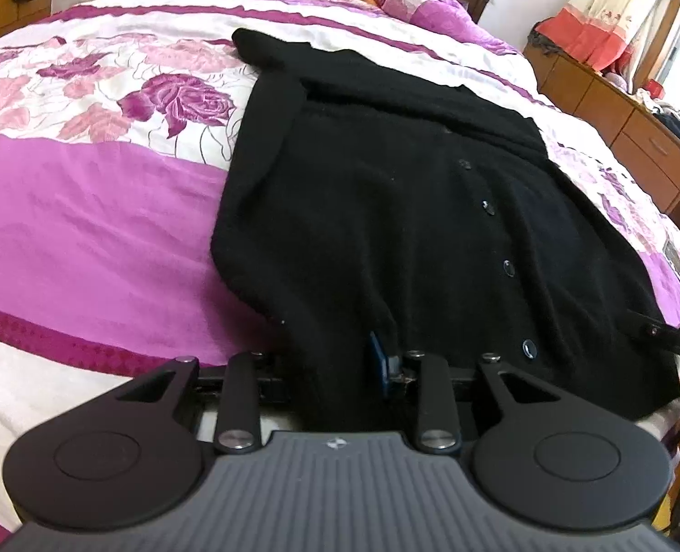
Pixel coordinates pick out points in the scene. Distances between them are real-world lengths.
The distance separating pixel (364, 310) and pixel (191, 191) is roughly 4.3in.
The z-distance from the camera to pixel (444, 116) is 12.2in.
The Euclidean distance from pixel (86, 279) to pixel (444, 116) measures 13.1in.
